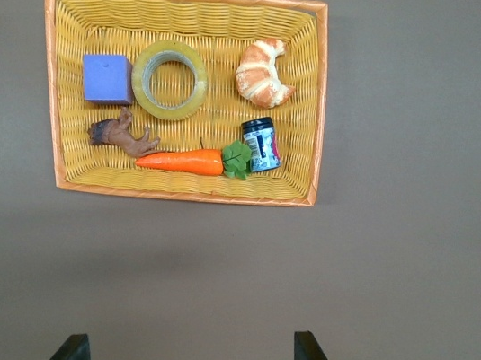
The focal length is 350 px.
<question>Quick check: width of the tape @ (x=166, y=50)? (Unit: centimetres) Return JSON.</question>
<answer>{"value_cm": 11}</answer>
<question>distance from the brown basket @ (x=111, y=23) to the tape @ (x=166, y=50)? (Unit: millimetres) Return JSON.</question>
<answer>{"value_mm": 107}</answer>
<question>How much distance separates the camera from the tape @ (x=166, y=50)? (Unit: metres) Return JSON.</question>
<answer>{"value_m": 0.50}</answer>
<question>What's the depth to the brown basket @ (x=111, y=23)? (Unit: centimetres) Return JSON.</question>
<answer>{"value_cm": 53}</answer>
